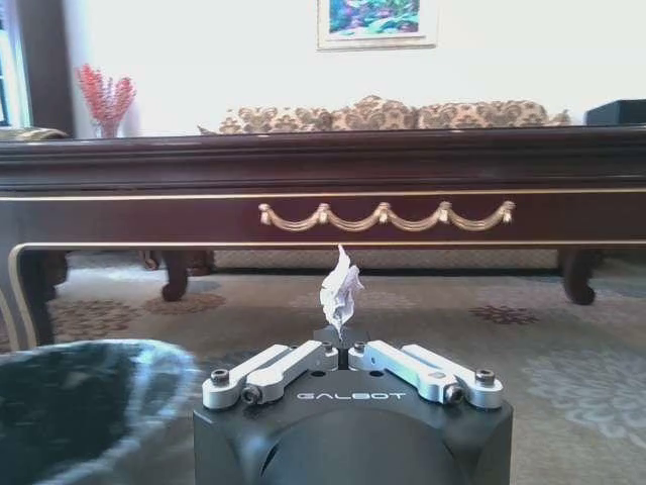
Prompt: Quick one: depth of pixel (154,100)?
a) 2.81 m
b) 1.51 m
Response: a)

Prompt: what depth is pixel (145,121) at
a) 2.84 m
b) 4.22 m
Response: a)

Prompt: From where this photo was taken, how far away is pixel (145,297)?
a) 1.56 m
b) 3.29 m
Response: a)

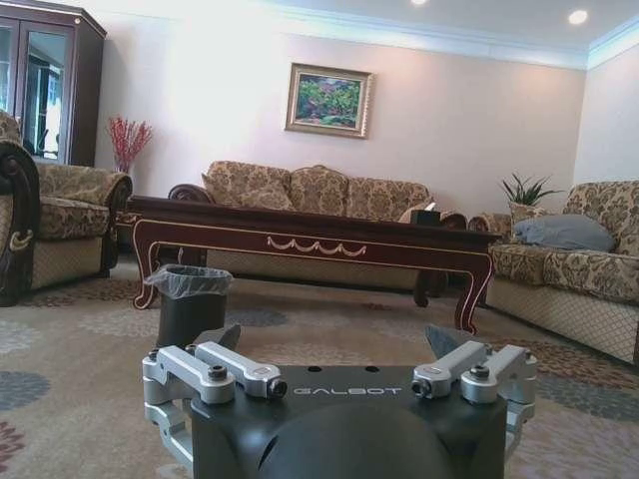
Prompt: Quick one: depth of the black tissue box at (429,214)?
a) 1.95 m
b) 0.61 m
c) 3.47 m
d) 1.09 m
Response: a)

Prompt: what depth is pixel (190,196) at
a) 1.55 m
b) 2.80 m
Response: b)

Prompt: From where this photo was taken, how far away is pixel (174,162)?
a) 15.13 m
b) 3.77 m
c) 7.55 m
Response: b)

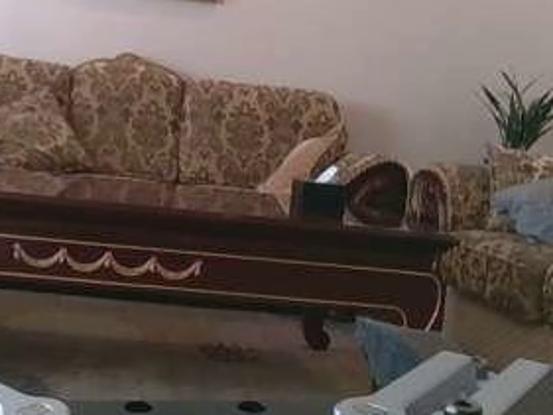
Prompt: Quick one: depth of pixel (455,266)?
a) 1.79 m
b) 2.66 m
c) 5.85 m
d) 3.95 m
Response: b)

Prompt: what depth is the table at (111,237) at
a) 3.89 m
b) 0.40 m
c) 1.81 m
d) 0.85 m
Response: c)

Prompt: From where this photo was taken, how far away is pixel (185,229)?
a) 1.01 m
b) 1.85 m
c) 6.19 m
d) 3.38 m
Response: b)

